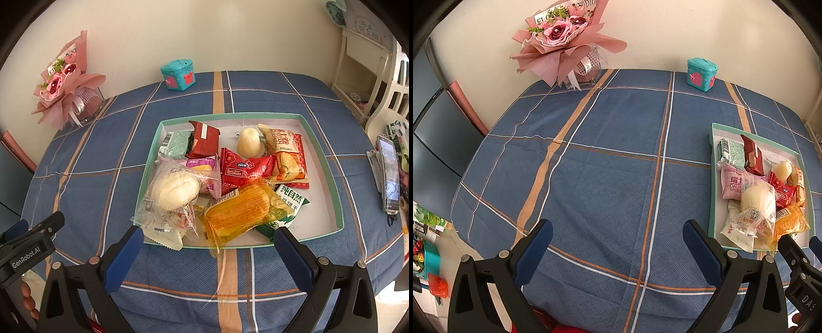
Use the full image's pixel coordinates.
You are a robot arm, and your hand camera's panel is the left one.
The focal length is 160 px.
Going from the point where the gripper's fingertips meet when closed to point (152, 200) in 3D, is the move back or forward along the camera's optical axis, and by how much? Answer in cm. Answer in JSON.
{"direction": "forward", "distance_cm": 2.6}

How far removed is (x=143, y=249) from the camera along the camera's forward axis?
0.645 feet

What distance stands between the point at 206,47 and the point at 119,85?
35.7cm

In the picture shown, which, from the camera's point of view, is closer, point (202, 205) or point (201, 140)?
point (202, 205)

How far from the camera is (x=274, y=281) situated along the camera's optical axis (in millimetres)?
154

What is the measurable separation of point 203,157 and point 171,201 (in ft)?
0.329

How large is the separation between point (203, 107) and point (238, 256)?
31.4 cm

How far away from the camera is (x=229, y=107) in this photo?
32.9 centimetres

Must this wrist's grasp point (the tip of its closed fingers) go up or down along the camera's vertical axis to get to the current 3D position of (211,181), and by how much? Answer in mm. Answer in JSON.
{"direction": "up", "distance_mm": 35}

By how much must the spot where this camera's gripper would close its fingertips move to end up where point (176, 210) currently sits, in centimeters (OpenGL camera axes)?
(-3.2, 0.7, -2.4)

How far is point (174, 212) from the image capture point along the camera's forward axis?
0.153 meters

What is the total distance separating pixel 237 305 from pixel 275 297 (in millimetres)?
49

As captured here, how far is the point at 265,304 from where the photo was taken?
14.0cm

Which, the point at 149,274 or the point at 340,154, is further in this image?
the point at 340,154

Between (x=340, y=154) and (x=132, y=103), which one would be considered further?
(x=132, y=103)

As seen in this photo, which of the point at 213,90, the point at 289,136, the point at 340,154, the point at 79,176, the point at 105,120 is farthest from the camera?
the point at 105,120

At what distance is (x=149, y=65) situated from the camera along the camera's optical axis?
41.7cm

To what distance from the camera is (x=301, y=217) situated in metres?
0.189

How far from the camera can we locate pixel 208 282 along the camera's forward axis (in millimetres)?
167

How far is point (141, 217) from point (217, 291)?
0.421ft

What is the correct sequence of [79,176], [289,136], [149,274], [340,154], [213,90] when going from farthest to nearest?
[213,90] → [79,176] → [340,154] → [289,136] → [149,274]

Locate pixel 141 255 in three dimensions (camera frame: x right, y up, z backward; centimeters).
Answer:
(-9.3, -10.7, -19.2)

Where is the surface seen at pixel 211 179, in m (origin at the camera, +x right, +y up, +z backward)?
(0.006, 0.001, -0.205)

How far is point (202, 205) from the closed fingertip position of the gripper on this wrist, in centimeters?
8.2

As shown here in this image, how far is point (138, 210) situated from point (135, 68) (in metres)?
0.536

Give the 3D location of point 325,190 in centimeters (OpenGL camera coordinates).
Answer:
(18.6, -1.7, -19.7)

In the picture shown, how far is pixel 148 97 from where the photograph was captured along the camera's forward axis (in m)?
0.414
